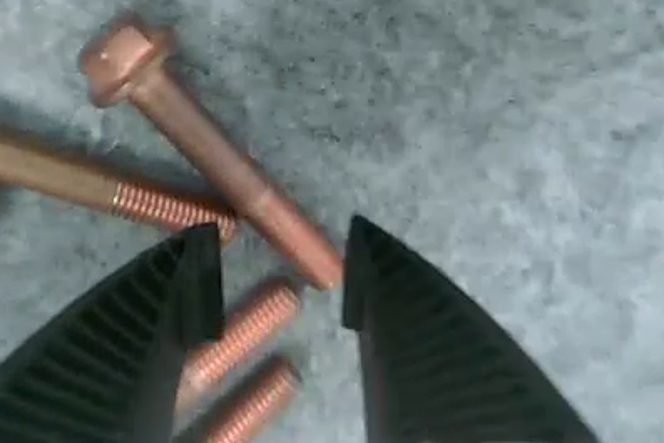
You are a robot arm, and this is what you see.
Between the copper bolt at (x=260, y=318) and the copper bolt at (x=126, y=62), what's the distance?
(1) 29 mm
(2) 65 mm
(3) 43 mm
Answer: 2
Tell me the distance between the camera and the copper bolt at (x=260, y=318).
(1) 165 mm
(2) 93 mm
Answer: 1
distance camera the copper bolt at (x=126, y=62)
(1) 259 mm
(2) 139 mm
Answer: 2
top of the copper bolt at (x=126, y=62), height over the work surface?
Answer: 15 mm
